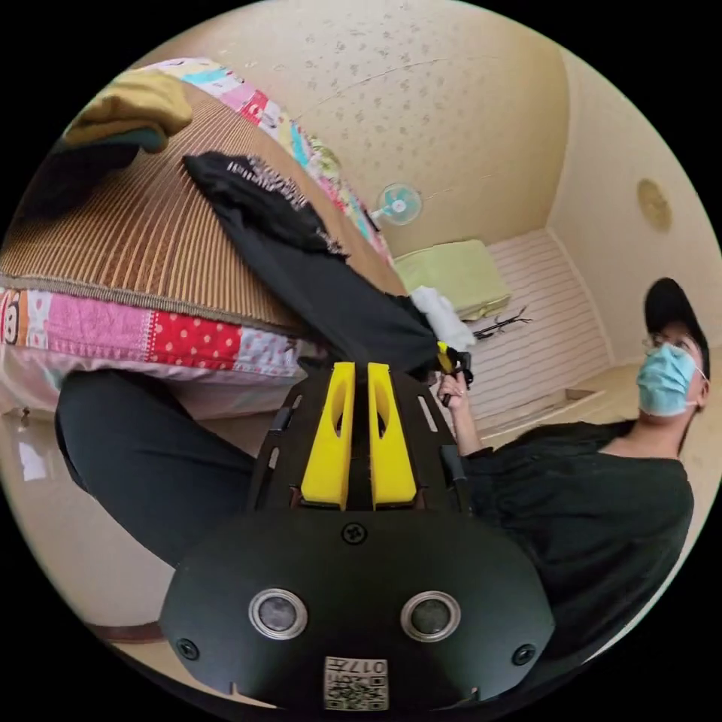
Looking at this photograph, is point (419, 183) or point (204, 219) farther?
point (419, 183)

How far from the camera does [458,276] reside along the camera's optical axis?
8.297ft

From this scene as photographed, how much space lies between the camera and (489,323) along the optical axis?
2729 millimetres

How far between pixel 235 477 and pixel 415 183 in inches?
102.01

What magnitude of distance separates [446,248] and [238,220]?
9.910 feet

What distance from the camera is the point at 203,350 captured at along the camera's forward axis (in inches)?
9.83

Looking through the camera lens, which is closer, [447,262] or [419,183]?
[419,183]

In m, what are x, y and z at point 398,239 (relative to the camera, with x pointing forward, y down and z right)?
(2.414, -1.640, 0.428)

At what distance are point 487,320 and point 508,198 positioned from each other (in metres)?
1.769

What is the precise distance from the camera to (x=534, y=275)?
2.529 metres

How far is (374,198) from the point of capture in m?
1.790

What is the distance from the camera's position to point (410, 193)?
1526mm

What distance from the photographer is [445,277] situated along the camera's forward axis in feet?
8.398

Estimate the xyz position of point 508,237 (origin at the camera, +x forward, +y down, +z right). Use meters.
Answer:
(2.580, -2.105, 2.301)

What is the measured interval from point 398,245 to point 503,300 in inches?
63.25

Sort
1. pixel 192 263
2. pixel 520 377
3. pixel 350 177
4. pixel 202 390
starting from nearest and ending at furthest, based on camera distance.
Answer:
pixel 192 263 → pixel 202 390 → pixel 350 177 → pixel 520 377

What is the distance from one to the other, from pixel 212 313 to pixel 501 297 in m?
3.073

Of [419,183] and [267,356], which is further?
[419,183]

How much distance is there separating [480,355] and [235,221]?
3.078 m

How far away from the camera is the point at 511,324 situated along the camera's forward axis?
2.619 meters

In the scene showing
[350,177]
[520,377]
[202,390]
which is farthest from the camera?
[520,377]

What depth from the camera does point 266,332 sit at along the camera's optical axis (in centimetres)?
34.4

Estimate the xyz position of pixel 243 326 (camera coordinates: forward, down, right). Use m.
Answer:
(0.300, -0.066, -0.194)
